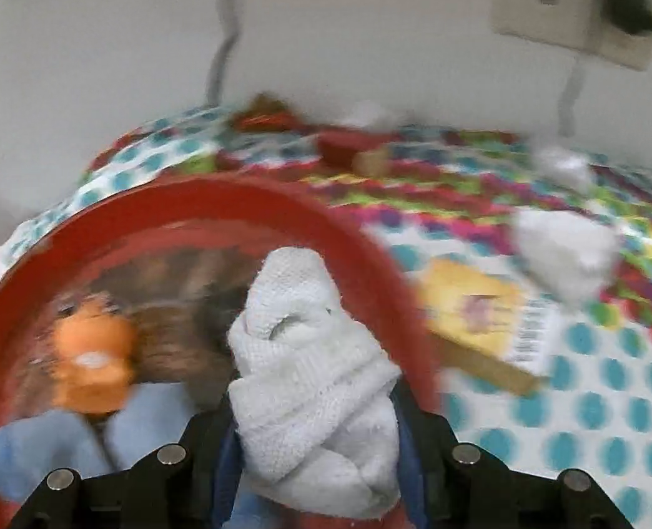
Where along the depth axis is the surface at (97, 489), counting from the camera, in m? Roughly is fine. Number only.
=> 0.06
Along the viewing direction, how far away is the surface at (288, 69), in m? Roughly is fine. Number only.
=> 0.35
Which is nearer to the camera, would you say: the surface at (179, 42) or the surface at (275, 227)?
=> surface at (275, 227)
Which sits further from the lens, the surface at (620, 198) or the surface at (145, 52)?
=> surface at (145, 52)
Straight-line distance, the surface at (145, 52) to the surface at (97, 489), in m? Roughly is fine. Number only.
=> 0.43
